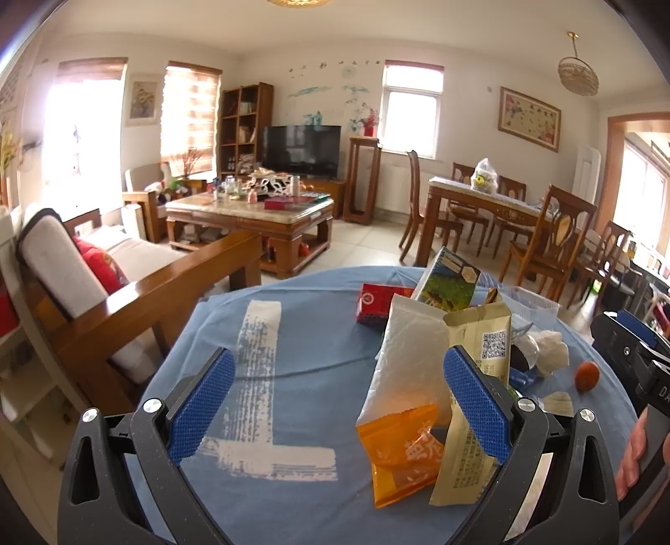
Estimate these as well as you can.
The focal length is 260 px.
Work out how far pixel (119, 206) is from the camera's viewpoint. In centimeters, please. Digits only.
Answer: 217.7
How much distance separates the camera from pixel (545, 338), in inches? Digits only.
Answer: 8.9
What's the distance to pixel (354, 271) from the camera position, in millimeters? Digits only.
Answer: 399
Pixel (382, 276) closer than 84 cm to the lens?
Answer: Yes
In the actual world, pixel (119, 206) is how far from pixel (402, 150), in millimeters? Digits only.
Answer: 3659
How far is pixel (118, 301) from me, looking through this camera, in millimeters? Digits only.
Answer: 496
